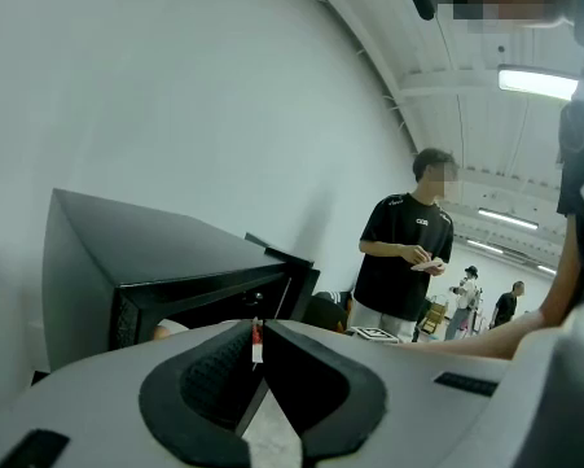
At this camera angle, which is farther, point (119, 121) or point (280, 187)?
point (280, 187)

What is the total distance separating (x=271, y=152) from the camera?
1.02 meters

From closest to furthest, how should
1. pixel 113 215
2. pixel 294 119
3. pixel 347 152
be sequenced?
pixel 113 215 < pixel 294 119 < pixel 347 152

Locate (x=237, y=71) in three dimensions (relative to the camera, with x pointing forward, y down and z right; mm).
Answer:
(758, -797, -238)

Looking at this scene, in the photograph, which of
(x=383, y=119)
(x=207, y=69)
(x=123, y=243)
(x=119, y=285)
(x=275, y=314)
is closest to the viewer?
(x=119, y=285)

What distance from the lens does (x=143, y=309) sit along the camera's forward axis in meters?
0.10

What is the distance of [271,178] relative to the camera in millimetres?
1064

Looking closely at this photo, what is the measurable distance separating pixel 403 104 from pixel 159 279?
8.717ft

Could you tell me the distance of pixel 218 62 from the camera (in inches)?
26.79

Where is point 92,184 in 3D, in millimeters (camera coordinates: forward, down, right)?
(480, -178, -722)

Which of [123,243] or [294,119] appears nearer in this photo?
[123,243]

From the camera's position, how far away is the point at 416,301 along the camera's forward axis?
112.7cm

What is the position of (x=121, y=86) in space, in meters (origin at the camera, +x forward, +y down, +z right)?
(0.445, -0.561, -0.617)

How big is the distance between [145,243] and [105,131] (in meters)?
0.71

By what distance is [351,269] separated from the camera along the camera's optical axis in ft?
6.86

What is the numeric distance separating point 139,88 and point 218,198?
59.2cm

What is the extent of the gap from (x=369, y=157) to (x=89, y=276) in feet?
6.86

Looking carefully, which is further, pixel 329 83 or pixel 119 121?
pixel 329 83

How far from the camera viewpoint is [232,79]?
0.76 metres

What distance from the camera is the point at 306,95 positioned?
1091 mm

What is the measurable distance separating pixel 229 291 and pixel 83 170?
30.23 inches

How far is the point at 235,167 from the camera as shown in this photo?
2.939 ft

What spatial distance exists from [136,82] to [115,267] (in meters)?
0.85
